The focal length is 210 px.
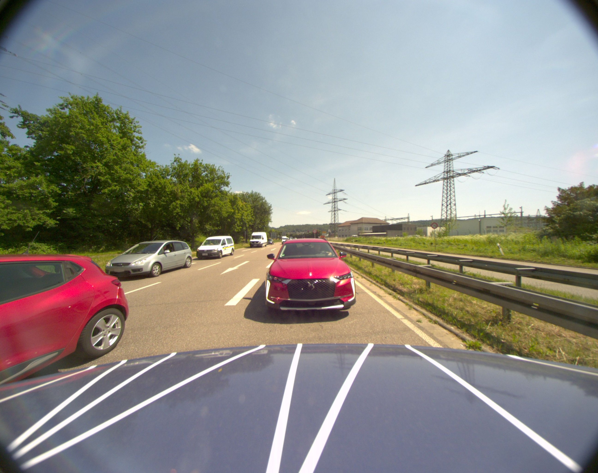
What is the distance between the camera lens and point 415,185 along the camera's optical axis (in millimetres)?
62898

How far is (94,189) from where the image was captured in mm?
19410

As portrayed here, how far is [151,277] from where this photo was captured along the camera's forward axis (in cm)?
872

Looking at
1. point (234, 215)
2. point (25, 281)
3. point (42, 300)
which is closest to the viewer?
point (25, 281)

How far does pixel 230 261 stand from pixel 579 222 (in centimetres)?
2999

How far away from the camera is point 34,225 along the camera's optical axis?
14814 millimetres

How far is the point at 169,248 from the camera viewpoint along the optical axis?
10676mm

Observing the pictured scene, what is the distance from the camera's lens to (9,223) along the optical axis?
542 inches

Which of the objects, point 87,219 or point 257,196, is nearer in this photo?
point 87,219

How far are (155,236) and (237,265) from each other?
1174 inches

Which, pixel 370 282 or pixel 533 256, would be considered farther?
pixel 533 256

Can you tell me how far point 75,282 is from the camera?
108 inches

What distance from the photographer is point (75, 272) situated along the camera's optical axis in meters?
2.84

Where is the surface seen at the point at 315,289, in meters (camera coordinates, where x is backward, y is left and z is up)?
(-3.64, -0.27, -0.87)

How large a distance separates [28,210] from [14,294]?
65.9ft

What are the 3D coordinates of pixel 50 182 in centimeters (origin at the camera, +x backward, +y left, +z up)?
(-1627, 1934, 435)

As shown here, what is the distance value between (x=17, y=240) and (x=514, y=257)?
125ft

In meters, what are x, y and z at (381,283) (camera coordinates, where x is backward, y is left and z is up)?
(-6.71, -2.61, -1.41)

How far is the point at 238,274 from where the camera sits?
31.7 feet

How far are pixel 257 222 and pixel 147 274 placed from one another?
176 ft

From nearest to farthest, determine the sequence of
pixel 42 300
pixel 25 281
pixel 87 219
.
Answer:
pixel 25 281
pixel 42 300
pixel 87 219

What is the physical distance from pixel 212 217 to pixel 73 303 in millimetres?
22617

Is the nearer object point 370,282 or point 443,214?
point 370,282
